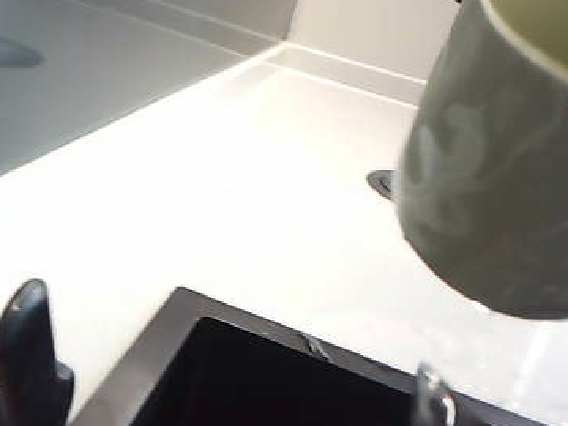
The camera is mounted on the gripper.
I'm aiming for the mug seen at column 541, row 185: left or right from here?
Right

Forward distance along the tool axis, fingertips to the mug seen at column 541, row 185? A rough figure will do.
11 cm

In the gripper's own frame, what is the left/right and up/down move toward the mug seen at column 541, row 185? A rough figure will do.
Right 11 cm, down 5 cm

